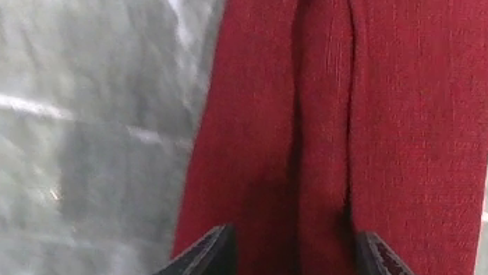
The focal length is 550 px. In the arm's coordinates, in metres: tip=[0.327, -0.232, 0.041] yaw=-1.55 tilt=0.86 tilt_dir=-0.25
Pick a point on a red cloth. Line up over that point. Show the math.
Red cloth: pixel (349, 119)
Spot straight below the gripper: (282, 234)
Error right in the image ≈ 0.020 m
Error up in the image ≈ 0.035 m
Image right, in the arm's axes = (cos(yaw), sin(yaw)) = (cos(-1.55), sin(-1.55)) = (0.021, -1.000)
Image up, in the arm's axes = (-sin(yaw), cos(yaw)) = (1.000, 0.021)
Move = error right · image right + error up · image up = 0.020 · (0.021, -1.000) + 0.035 · (1.000, 0.021) = (0.035, -0.019) m
Goal = tip + move = (0.327, -0.232) + (0.035, -0.019) = (0.362, -0.251) m
Length of the move = √(0.035² + (-0.019)²) = 0.040 m
Already lined up (within 0.02 m)? 0.040 ≥ 0.02, so no
